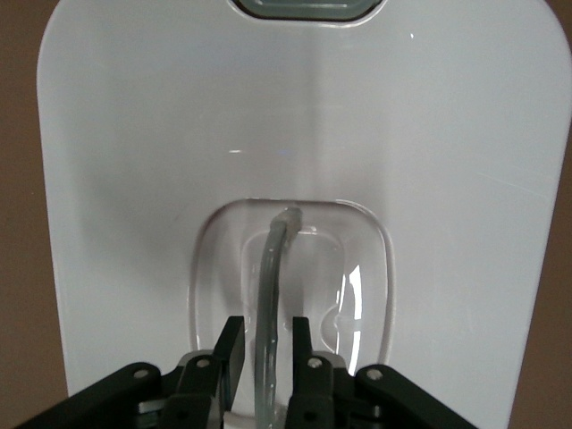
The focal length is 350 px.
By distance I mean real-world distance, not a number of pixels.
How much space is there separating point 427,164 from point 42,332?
8.22 inches

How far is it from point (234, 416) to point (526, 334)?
0.153 metres

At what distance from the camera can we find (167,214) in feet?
0.525

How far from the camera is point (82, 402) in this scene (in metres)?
0.096

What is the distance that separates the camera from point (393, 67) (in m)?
0.139

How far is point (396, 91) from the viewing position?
14.2 cm

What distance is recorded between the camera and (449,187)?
0.150m

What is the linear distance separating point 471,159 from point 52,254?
0.200 metres

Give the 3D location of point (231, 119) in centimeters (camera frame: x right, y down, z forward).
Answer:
(-2.5, -4.2, 14.8)

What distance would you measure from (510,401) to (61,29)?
272 millimetres

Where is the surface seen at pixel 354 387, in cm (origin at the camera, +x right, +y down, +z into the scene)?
(2.1, 5.5, 11.1)

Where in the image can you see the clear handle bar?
(269,269)

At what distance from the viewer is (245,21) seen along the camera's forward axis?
137mm

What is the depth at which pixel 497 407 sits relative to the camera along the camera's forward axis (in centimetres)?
17.7

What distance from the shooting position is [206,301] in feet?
0.558

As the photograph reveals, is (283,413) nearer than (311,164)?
No
